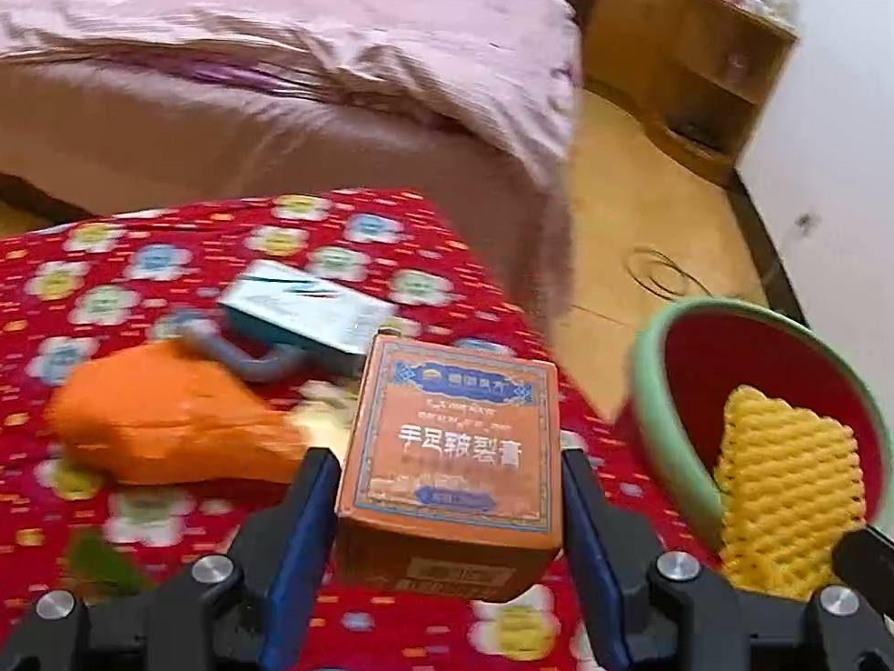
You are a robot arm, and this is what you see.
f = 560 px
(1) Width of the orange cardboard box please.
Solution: Approx. 1.7 in.
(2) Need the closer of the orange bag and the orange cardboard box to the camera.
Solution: The orange cardboard box.
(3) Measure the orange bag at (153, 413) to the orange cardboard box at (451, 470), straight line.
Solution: Approx. 6.9 in.
